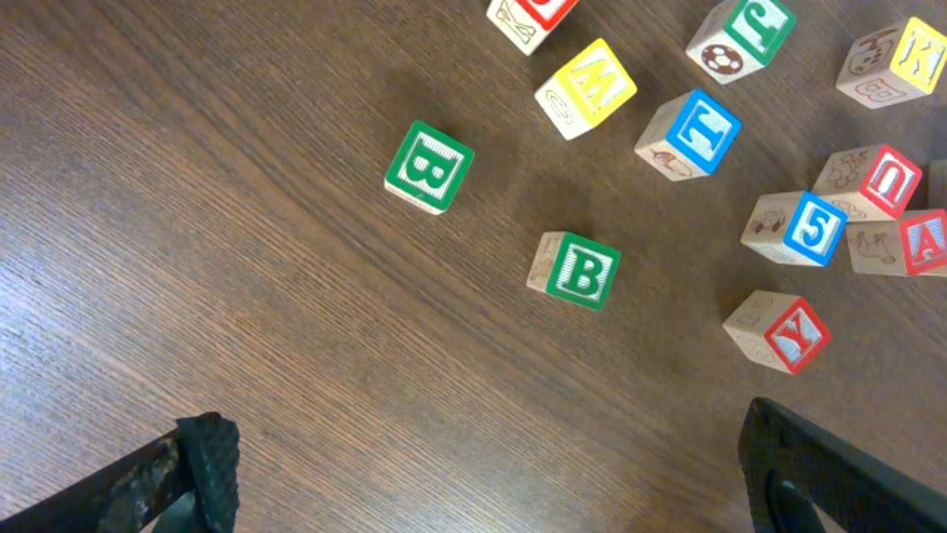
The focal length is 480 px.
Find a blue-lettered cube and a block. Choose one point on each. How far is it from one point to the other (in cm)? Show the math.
Blue-lettered cube: pixel (691, 132), depth ≈ 22.5 cm
Block: pixel (589, 88), depth ≈ 21.6 cm
Gap across the image ≈ 5.3 cm
Depth gap = 22.5 - 21.6 = 0.9 cm
Distance = sqrt(gap across the image^2 + depth gap^2) = sqrt(5.3^2 + 0.9^2) = 5.4 cm
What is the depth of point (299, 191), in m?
0.225
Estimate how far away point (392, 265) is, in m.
0.235
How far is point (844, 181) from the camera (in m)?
0.255
